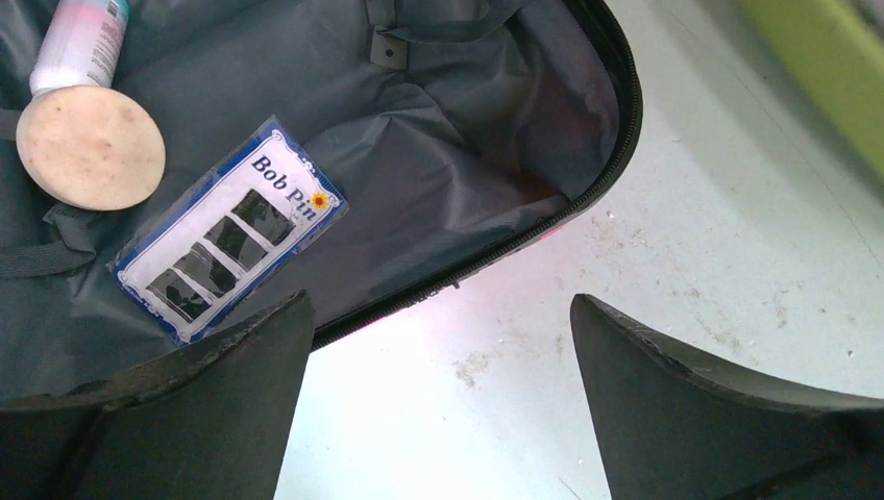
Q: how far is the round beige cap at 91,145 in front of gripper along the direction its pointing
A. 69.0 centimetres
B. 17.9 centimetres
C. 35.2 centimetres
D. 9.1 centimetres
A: B
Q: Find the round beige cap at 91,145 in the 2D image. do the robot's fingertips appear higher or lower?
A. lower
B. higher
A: A
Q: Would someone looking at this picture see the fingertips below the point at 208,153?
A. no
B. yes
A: B
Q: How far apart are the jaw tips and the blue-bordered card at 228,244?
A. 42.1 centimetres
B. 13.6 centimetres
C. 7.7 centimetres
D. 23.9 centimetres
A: D
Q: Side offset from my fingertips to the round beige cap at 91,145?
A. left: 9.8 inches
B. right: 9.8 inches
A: A
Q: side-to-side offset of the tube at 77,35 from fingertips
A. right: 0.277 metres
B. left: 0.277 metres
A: B
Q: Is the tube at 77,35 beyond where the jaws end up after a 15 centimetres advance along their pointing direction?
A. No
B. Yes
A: B
